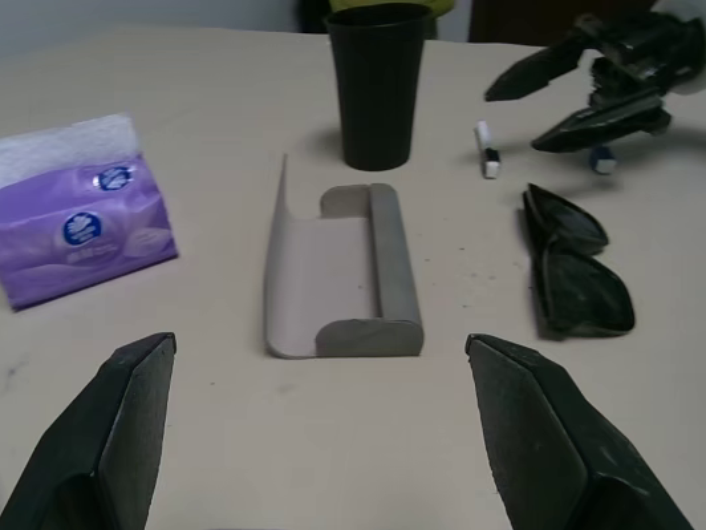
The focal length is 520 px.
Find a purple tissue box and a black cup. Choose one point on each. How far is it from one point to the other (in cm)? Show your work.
Purple tissue box: at (64, 231), depth ≈ 32.4 cm
Black cup: at (377, 39), depth ≈ 37.0 cm
Difference across the image ≈ 25.0 cm
Depth difference = 37.0 - 32.4 = 4.6 cm
Straight-line distance = √(difference across the image² + depth difference²) = √(25.0² + 4.6²) = 25.4 cm
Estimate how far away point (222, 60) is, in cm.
77.5
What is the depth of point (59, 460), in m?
0.079
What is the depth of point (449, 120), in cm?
51.2
